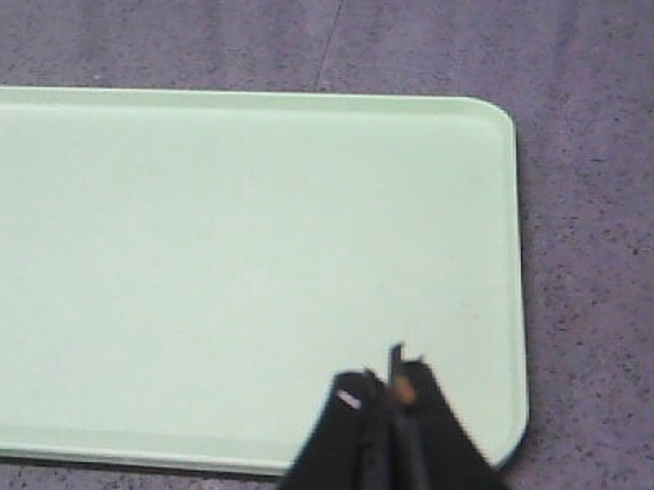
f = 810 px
depth of the spot at pixel (483, 369) ... 34.1 cm
depth of the spot at pixel (451, 334) ... 35.7 cm
foreground pick, the spot at pixel (168, 377) vs the spot at pixel (566, 138) ... The spot at pixel (168, 377)
direct distance the spot at pixel (147, 63)–the spot at pixel (451, 334) ... 32.3 cm
deeper of the spot at pixel (355, 9) and the spot at pixel (630, 74) ... The spot at pixel (355, 9)
real distance the spot at pixel (566, 138) to the spot at pixel (630, 74) ... 8.9 cm
the spot at pixel (147, 63) range from camera ... 56.7 cm
